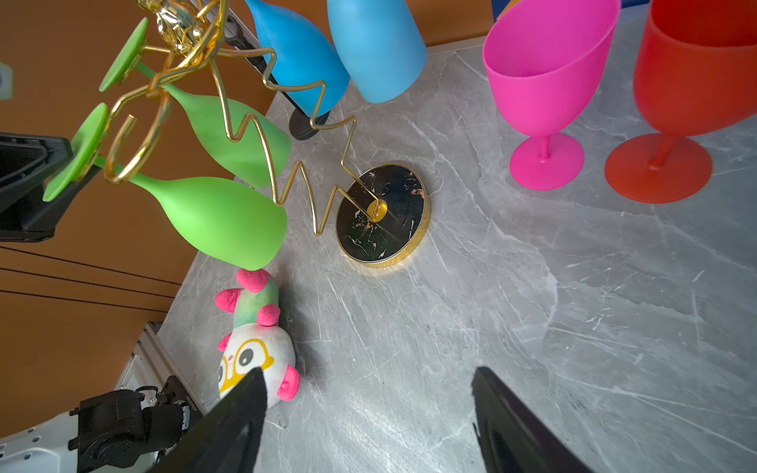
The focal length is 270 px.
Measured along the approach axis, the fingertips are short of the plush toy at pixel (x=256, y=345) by 0.196 m.
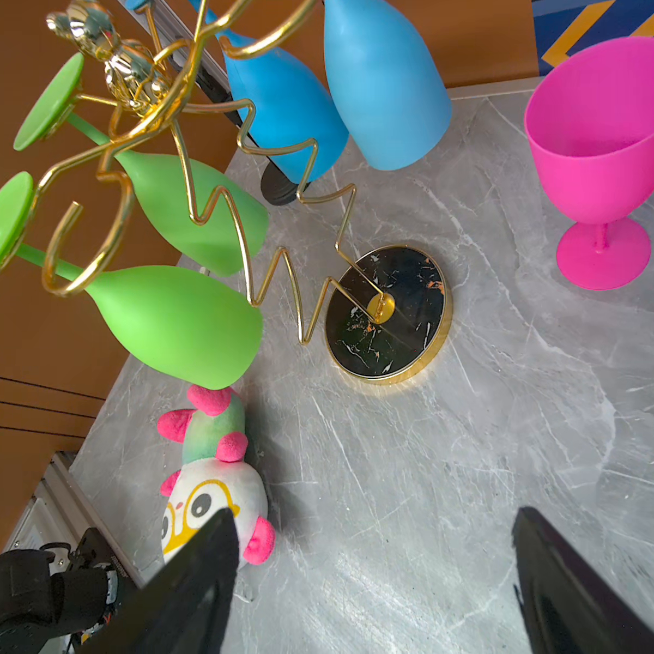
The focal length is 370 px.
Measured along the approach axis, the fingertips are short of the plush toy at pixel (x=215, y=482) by 0.205 m.
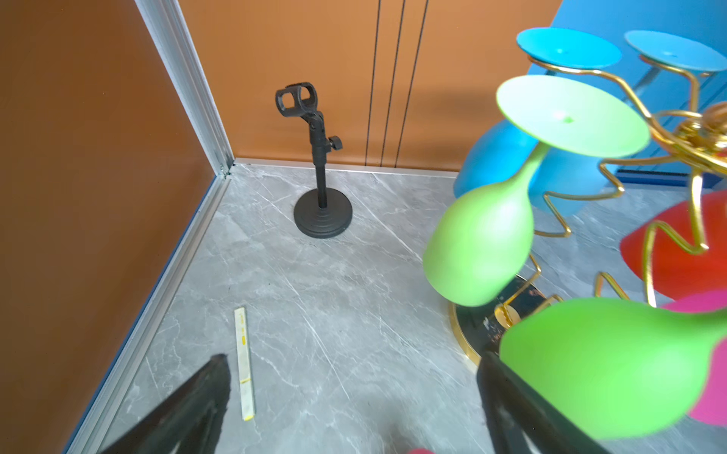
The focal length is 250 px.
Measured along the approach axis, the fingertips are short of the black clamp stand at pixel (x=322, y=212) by 0.370 m.
